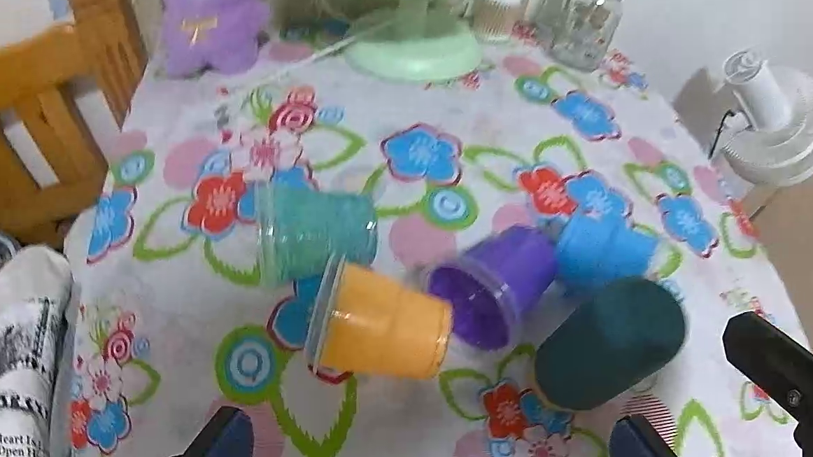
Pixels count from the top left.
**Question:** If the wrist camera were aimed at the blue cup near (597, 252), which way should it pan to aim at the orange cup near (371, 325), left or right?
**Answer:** Left

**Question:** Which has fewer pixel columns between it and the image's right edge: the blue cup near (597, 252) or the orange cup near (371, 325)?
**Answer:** The blue cup

